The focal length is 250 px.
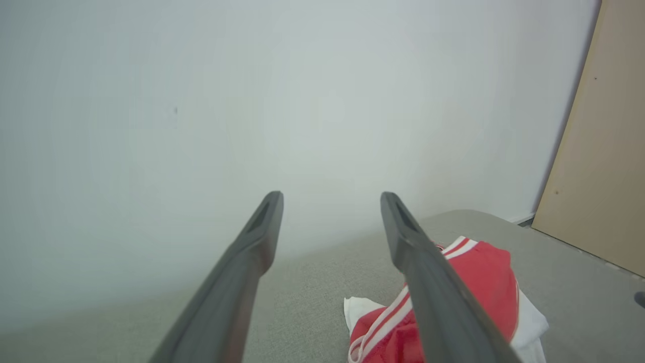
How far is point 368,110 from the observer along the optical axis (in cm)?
58.1

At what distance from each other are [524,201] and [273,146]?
1144mm

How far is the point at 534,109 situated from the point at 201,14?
43.75 inches

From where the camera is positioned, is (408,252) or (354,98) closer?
(408,252)

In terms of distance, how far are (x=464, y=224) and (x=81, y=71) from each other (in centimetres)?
80.5

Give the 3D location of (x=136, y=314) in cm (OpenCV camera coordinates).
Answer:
(-23.6, 15.6, 29.5)

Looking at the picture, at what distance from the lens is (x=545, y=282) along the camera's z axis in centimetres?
39.1

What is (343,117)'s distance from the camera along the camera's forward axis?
0.559 metres

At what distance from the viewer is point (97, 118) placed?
1.208 feet

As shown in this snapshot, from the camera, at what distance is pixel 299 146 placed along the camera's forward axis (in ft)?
1.751

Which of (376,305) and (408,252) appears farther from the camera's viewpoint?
(376,305)

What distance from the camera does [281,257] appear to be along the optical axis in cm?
59.3

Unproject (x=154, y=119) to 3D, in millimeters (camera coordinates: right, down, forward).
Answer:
(-287, -124, 404)

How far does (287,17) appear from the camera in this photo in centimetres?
44.6

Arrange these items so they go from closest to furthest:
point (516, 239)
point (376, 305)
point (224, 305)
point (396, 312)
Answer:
1. point (224, 305)
2. point (396, 312)
3. point (376, 305)
4. point (516, 239)

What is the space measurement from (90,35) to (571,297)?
33.03 inches

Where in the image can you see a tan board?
(599, 151)

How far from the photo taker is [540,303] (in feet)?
1.134
